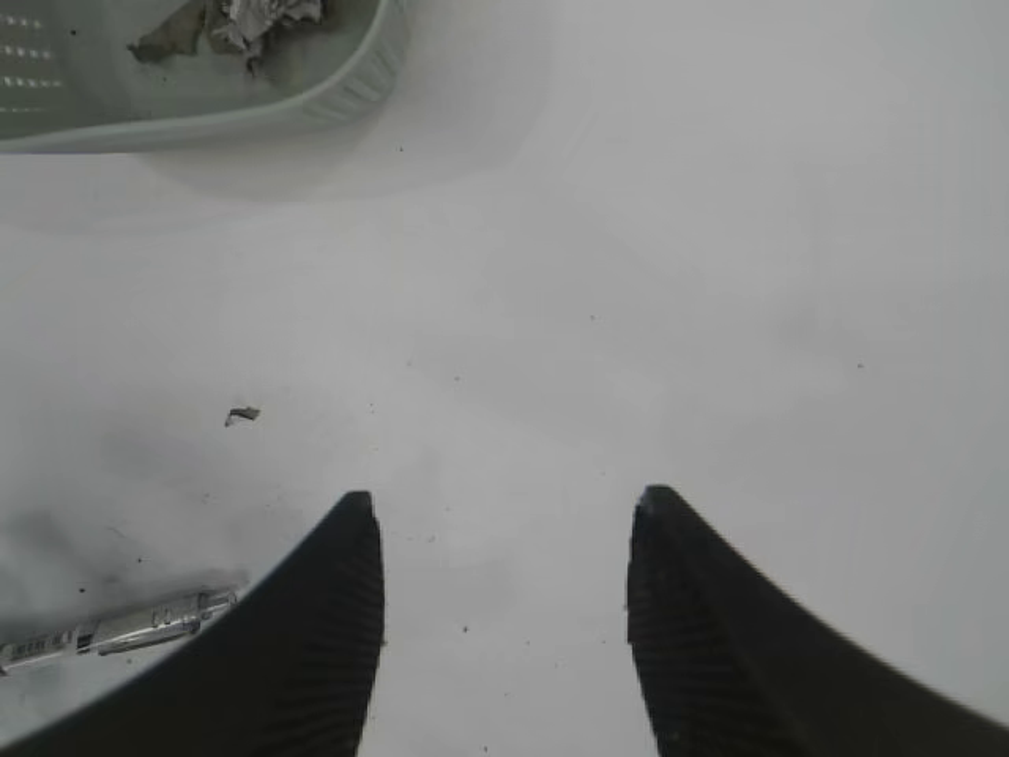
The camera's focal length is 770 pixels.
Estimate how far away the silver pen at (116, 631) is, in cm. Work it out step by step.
Actual size ≈ 1.5 cm
Opposite edges: (112, 613), (122, 651)
Apparent size = √((122 - 112)² + (651 - 613)²) = 39 px
Distance from the camera = focal length × actual size / apparent size = 770 × 1.5 / 39 = 29.6 cm
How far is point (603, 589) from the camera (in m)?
0.30
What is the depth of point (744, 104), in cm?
28.2
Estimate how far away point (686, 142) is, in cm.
28.4
